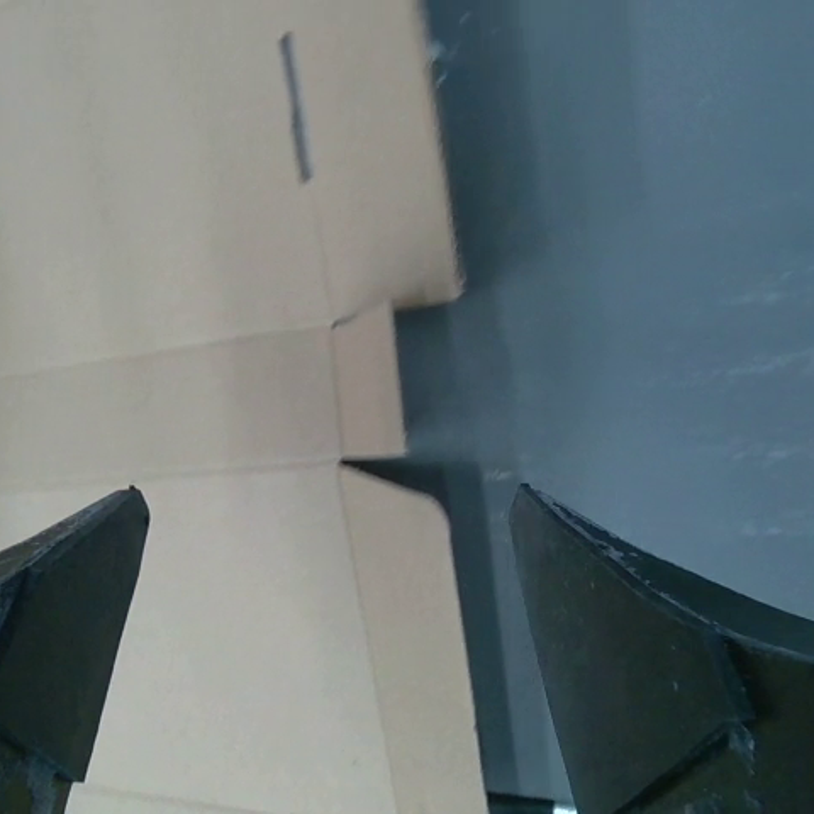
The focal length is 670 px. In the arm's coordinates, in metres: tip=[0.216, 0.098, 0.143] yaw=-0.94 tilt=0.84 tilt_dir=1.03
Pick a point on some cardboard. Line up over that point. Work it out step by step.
Cardboard: pixel (85, 156)
Where the gripper would land: (458, 427)
Error right in the image ≈ -0.183 m
Error up in the image ≈ 0.120 m
Image right, in the arm's axes = (cos(yaw), sin(yaw)) = (cos(-0.94), sin(-0.94)) = (0.590, -0.808)
Image up, in the arm's axes = (-sin(yaw), cos(yaw)) = (0.808, 0.590)
Move = error right × image right + error up × image up = -0.183 × (0.590, -0.808) + 0.120 × (0.808, 0.590) = (-0.011, 0.219) m
Target = tip + move = (0.216, 0.098) + (-0.011, 0.219) = (0.205, 0.317) m
Length of the move = √((-0.011)² + 0.219²) = 0.219 m
Lined up to begin with (within 0.02 m)? 0.219 ≥ 0.02, so no
